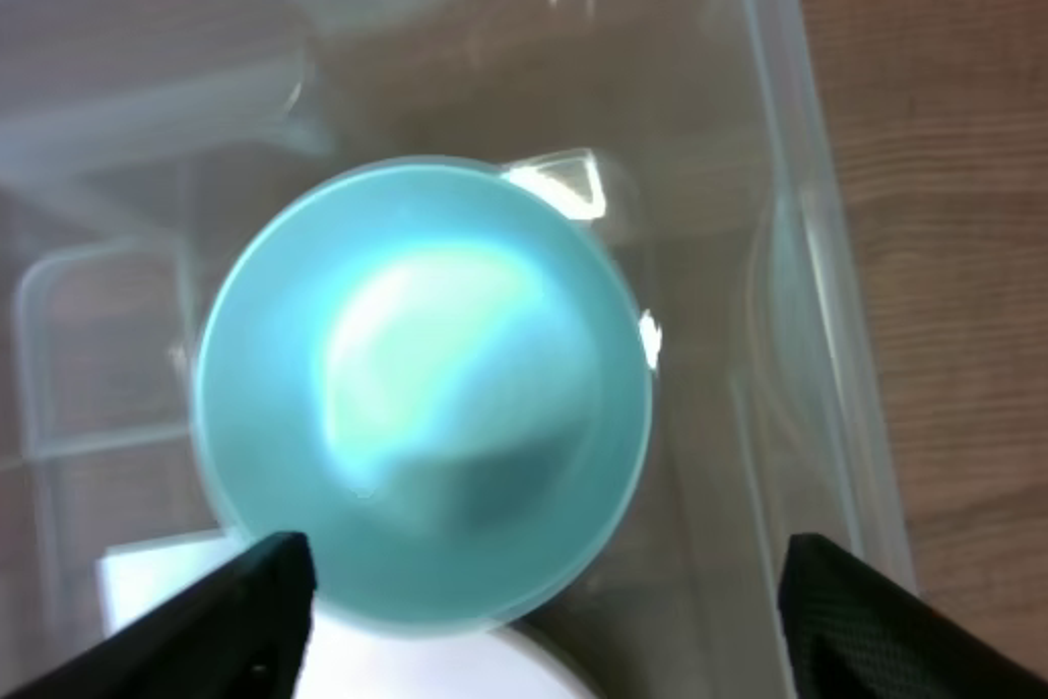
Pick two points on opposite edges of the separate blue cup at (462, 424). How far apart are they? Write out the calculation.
Real size ≈ 12.6 cm
Edge pixels: (255, 242), (601, 547)
Size in the image = √((601 - 255)² + (547 - 242)²) = 461 px
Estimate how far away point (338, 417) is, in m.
0.213
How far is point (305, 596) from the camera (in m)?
0.095
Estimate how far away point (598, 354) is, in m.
0.194
